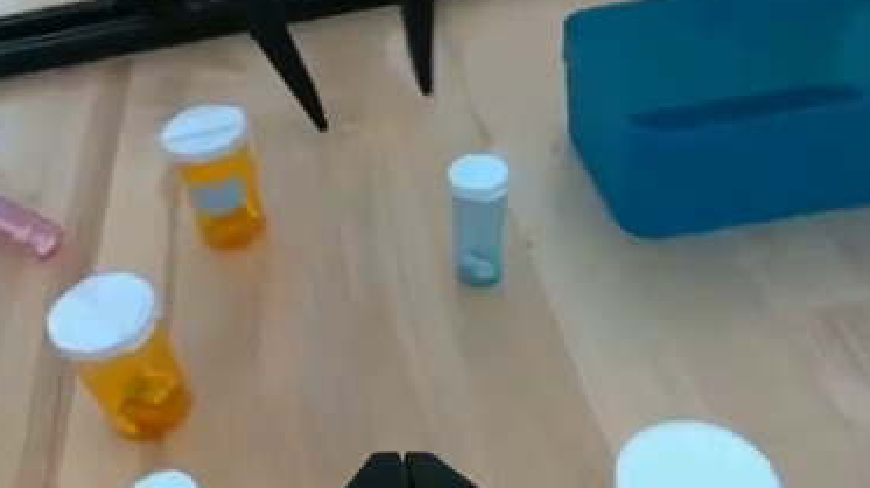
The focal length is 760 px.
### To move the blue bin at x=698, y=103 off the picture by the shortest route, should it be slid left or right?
right

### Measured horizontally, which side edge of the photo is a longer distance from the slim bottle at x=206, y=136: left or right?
right

